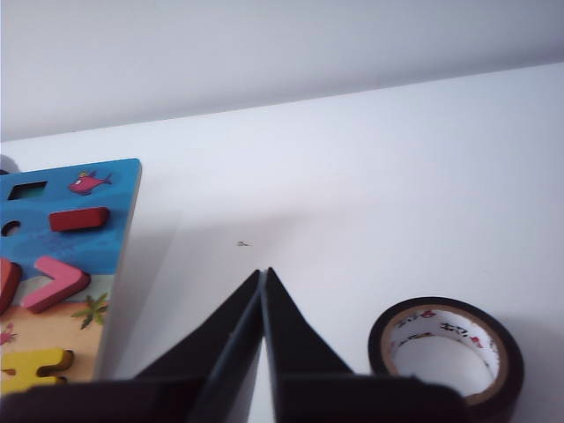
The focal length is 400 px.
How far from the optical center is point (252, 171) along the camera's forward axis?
1.253ft

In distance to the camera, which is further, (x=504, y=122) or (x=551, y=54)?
(x=551, y=54)

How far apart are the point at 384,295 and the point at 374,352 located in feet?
0.18

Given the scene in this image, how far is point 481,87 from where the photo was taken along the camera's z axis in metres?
0.45

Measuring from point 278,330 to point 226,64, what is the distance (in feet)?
1.60

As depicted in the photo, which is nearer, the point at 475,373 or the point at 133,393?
the point at 133,393

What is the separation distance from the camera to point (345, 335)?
0.692 feet

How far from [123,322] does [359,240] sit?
15.9 cm

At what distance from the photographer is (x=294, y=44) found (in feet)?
1.66

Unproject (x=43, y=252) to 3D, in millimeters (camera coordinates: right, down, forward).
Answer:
(-148, 25, 244)

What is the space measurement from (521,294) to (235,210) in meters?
0.21

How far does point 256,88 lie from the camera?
543 mm

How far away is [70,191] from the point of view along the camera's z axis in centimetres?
27.4

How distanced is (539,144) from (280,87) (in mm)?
322

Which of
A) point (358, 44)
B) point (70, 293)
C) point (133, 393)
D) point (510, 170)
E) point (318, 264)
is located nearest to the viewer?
point (133, 393)

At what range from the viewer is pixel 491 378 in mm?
176

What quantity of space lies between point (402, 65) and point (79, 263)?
0.45 metres

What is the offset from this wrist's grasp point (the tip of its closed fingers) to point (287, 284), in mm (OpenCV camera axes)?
(8, 21, 112)

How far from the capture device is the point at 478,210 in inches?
10.91

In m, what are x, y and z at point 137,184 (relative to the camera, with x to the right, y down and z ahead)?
(-0.103, -0.018, 0.276)

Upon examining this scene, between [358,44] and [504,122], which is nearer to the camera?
[504,122]

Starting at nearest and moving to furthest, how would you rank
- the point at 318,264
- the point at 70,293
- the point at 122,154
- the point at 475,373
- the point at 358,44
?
1. the point at 475,373
2. the point at 70,293
3. the point at 318,264
4. the point at 122,154
5. the point at 358,44

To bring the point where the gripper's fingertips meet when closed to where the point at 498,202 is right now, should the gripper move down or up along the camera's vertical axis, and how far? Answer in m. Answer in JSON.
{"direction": "up", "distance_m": 0.030}

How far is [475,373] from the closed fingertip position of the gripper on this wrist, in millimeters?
112

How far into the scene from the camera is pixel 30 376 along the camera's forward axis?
0.633 feet

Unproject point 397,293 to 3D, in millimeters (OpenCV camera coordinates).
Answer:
(63, 47, 229)

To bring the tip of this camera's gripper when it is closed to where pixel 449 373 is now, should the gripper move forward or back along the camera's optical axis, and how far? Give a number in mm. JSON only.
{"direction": "forward", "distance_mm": 45}
